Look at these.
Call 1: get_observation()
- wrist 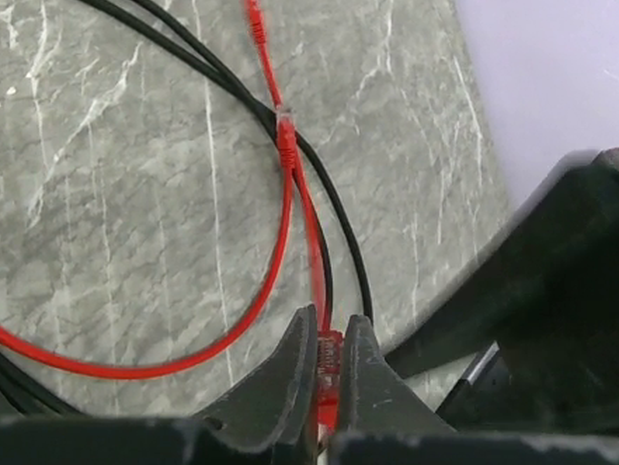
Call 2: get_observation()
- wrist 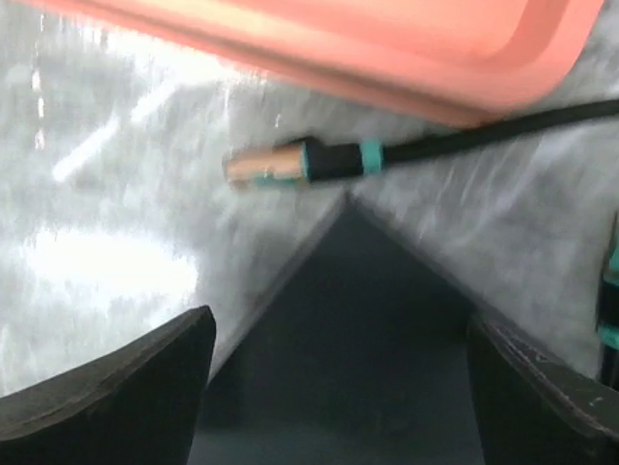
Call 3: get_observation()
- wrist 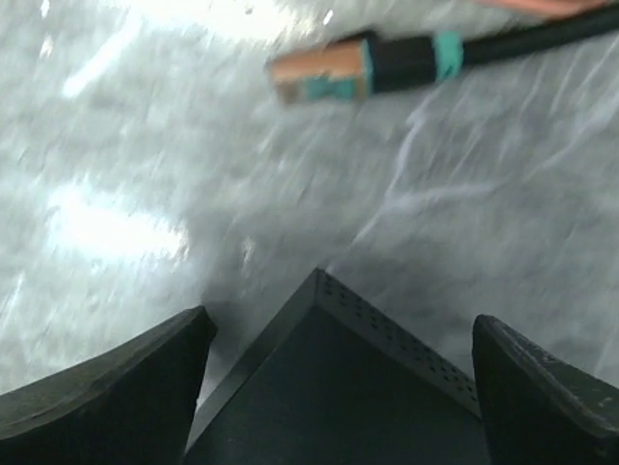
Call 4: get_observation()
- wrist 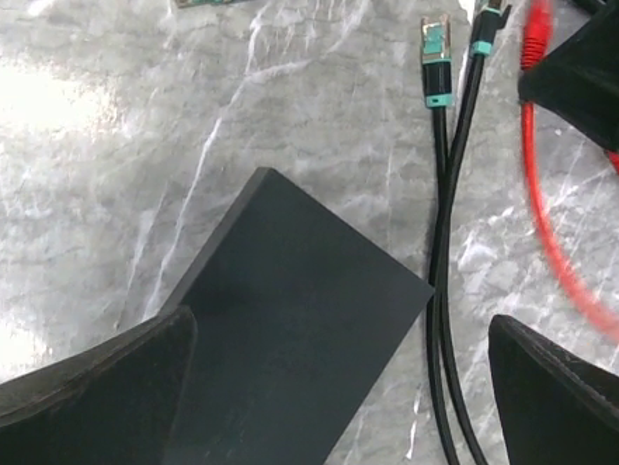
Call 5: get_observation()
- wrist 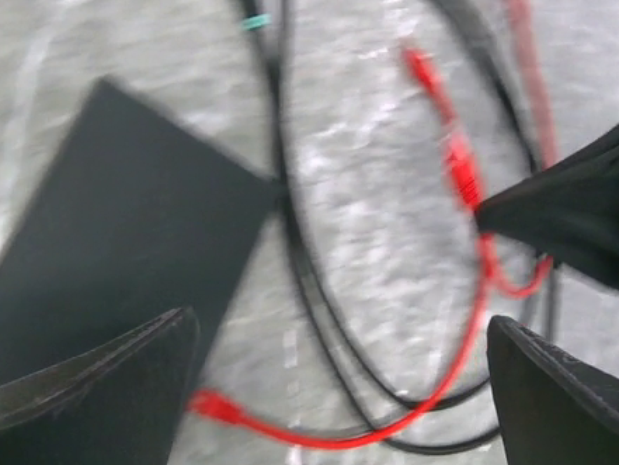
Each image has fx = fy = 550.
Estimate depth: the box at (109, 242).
24.5 centimeters

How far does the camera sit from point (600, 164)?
22.7 centimeters

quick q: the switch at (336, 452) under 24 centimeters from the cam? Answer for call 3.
yes

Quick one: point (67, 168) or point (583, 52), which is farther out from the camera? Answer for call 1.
point (583, 52)

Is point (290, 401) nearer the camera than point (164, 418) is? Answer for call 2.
no

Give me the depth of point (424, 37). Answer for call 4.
26.9 centimeters

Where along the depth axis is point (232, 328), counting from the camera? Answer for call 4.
23.3 centimeters

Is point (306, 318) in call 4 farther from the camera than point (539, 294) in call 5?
no

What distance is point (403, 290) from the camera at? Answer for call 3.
15.0 centimeters

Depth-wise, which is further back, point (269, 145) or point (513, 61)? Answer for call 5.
point (513, 61)

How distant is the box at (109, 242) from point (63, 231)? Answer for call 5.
1.9 centimeters

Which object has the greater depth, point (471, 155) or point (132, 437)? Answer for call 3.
point (471, 155)

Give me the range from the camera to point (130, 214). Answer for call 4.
23.9 centimeters

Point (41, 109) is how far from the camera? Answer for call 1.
30.0 centimeters

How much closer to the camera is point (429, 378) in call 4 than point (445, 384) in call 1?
25.1 centimeters

